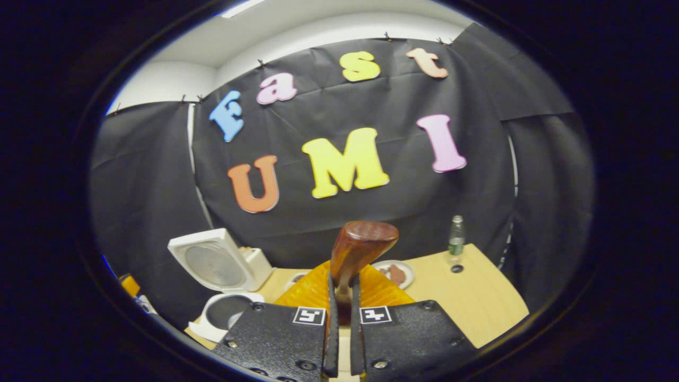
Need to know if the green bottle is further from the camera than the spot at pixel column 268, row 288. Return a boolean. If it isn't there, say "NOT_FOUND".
false
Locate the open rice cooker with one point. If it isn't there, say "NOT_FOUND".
column 223, row 286
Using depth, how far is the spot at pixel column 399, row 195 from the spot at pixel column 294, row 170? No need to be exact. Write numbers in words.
twenty inches
